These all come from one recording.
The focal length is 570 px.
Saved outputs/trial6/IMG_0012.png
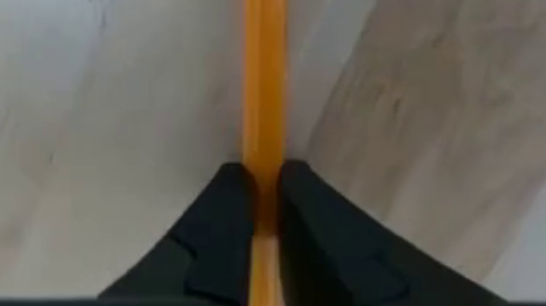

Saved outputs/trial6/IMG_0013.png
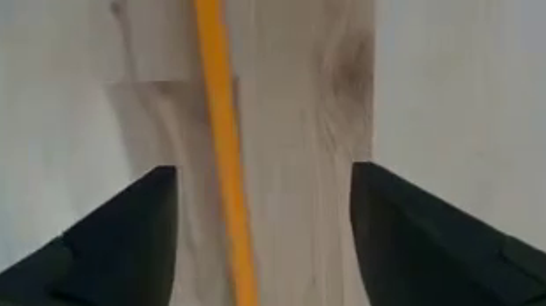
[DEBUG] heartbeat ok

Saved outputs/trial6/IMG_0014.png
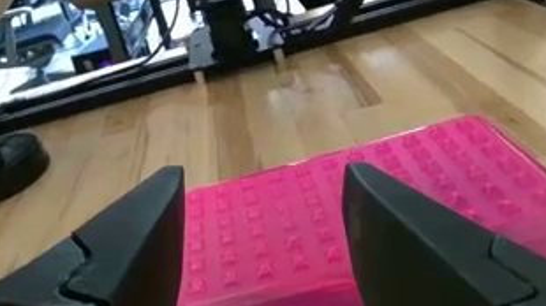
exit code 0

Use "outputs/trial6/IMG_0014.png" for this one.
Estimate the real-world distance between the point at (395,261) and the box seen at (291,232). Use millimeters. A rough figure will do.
223 millimeters
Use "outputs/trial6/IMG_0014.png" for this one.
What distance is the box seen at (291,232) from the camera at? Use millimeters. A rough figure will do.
308 millimeters
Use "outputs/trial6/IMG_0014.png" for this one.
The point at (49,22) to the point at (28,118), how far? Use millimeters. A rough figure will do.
3098 millimeters
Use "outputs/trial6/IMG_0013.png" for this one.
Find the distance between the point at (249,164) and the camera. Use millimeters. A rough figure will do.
192 millimeters
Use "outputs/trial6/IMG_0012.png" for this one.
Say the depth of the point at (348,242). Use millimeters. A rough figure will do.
75 millimeters
